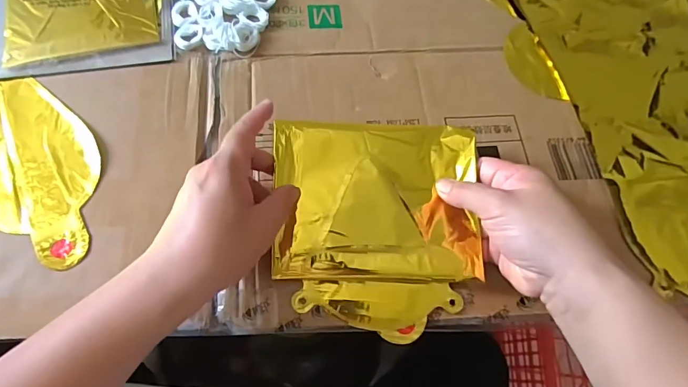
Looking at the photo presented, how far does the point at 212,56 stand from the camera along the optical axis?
38.9 centimetres

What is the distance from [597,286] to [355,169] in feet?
0.548

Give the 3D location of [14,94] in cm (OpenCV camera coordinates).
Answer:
(-30.0, -8.9, 34.4)

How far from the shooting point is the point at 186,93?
0.368m

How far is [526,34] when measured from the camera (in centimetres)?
43.1

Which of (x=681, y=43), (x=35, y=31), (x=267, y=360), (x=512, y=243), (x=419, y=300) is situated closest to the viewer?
(x=512, y=243)

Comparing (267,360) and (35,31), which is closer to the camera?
(35,31)

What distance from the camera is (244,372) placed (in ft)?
3.268

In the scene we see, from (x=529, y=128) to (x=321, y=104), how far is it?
0.188m

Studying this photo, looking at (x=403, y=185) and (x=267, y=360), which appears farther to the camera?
(x=267, y=360)

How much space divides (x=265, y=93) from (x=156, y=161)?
11.5 cm

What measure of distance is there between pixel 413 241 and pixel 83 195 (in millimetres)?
265

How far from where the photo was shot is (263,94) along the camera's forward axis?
0.379m

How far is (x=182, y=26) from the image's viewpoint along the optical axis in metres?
0.392

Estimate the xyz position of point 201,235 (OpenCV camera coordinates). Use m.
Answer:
(-0.086, 0.025, 0.246)

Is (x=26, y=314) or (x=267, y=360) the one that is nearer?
(x=26, y=314)

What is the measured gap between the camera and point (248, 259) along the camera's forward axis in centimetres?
26.4

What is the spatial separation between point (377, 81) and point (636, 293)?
0.250m

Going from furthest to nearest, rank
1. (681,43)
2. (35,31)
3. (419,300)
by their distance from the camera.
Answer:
(681,43) → (35,31) → (419,300)

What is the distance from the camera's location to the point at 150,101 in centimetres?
35.9

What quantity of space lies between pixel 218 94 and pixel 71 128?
0.130 m

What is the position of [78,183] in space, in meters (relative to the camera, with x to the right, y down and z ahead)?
(-0.218, -0.008, 0.321)

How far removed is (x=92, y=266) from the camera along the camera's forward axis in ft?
1.005
